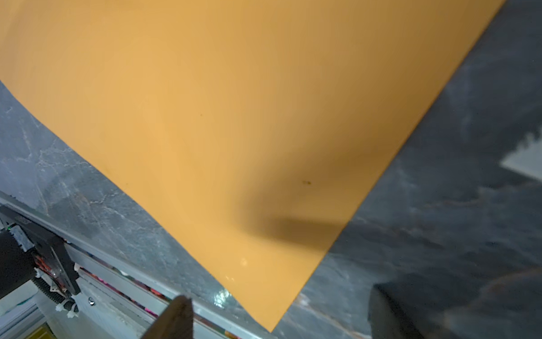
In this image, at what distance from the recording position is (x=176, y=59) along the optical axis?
98mm

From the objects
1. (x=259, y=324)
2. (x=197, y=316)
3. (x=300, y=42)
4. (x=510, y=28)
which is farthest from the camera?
(x=197, y=316)

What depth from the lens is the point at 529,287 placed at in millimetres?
69

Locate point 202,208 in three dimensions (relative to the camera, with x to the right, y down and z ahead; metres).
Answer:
(-0.029, 0.015, 0.133)

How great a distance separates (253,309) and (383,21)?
12.8 centimetres

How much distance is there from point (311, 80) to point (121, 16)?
2.99 inches

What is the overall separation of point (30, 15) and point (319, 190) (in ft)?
0.524

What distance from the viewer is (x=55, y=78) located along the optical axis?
159 mm

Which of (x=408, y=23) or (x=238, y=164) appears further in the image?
(x=238, y=164)

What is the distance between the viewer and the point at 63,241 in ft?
1.078

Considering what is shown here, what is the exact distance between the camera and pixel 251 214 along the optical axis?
0.115m

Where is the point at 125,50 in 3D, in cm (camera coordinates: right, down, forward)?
(-5.4, -4.2, 11.2)

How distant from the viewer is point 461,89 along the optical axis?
0.189 ft

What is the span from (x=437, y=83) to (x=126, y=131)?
0.418 ft

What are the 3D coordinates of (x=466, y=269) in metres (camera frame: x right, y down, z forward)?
(0.048, 0.023, 0.076)

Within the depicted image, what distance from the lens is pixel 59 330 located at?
602mm

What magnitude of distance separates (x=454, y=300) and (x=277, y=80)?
72 mm

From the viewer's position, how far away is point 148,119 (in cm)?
12.5

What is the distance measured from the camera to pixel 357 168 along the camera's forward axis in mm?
80

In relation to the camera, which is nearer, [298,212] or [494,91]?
[494,91]

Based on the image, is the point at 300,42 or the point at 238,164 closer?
the point at 300,42

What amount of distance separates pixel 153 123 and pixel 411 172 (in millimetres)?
97

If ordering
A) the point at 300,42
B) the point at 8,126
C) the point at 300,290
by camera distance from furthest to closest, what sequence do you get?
1. the point at 8,126
2. the point at 300,290
3. the point at 300,42
